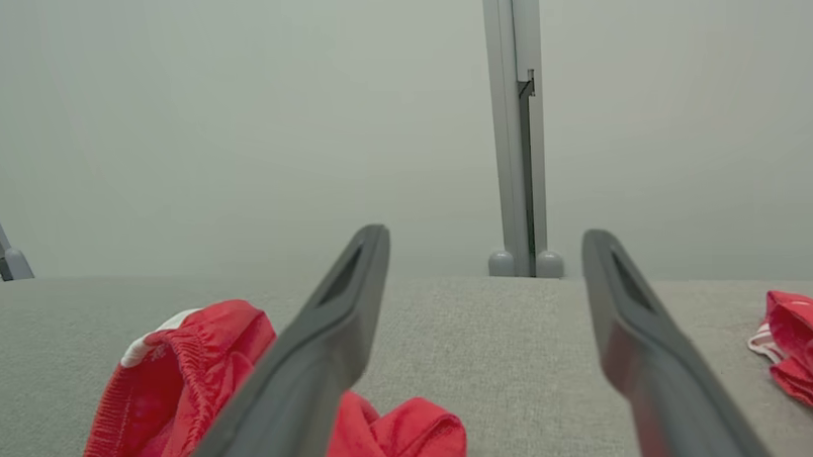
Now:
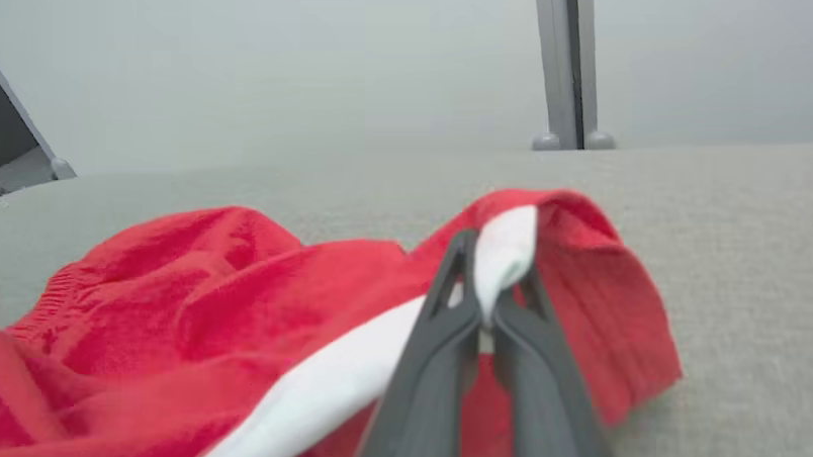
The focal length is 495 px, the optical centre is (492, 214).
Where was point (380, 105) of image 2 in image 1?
[348, 217]
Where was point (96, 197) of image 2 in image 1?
[67, 303]
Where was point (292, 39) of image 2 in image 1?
[270, 154]
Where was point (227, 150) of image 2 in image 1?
[191, 250]
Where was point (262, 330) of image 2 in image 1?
hidden
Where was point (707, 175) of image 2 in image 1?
hidden
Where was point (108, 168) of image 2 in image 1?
[64, 260]
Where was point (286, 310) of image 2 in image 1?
hidden
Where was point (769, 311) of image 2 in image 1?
hidden
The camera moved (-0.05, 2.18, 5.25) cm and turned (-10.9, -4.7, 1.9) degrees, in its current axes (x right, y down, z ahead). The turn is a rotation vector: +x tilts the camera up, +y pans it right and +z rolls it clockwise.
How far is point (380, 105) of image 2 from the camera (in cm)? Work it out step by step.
Match in image 1: (348, 217)
Lens distortion: small
Without the rotation = (348, 217) rotated by (10.9, 4.7, -1.9) degrees = (388, 127)
Shift in y = 127 − 105 = 22 px
Pixels from centre = 127 − 214 = -87 px
Depth = (focal length × move down − pixels from centre × move ahead) / shift = (495 × 2.18 − (-87) × 5.25) / 22 = (1079.1 − (-456.75)) / 22 = 1535.85 / 22 = 69.8 cm
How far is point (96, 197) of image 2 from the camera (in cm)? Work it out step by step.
Match in image 1: (67, 303)
Lens distortion: too large to triangulate
Depth ≈ 43.9 cm
